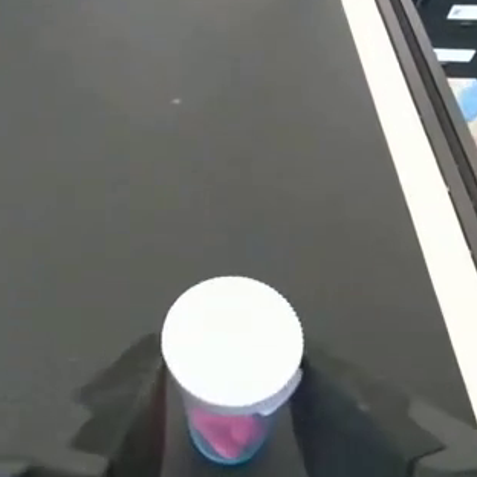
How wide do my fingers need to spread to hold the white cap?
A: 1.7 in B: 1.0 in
B
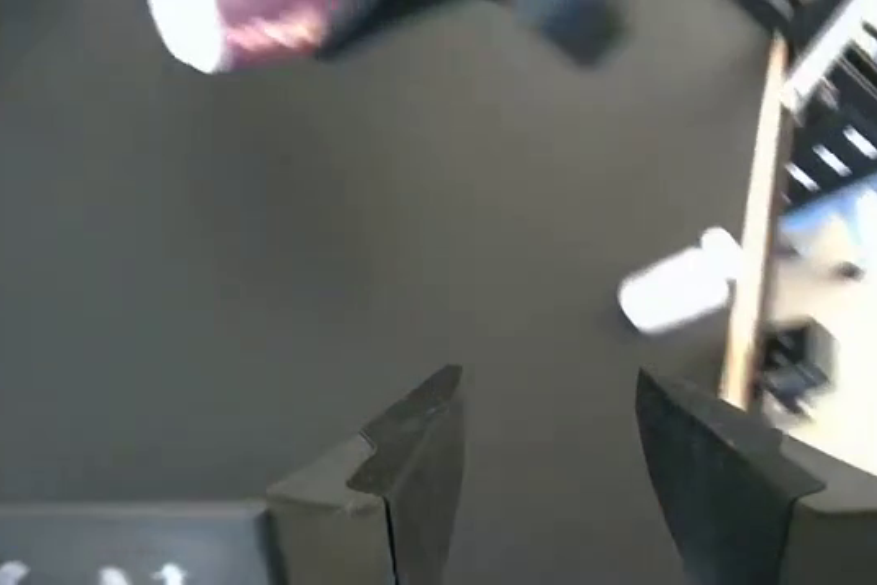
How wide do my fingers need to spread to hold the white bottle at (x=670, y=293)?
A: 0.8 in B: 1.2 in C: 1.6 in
C
